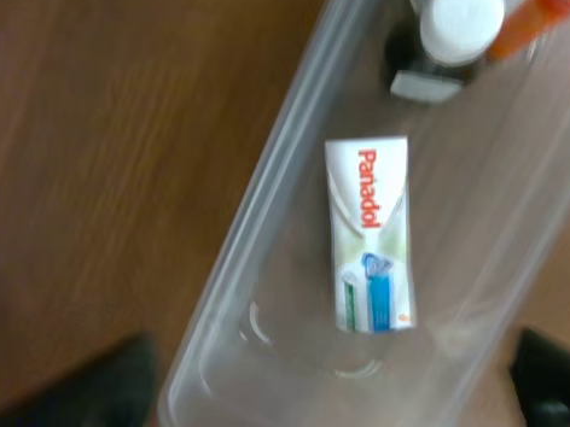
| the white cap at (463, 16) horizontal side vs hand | right |
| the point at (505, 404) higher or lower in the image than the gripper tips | lower |
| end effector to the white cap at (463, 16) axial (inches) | 3.9 |
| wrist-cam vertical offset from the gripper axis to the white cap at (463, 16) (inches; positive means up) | 2.9 |
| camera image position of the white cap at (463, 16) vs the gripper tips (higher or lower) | higher |
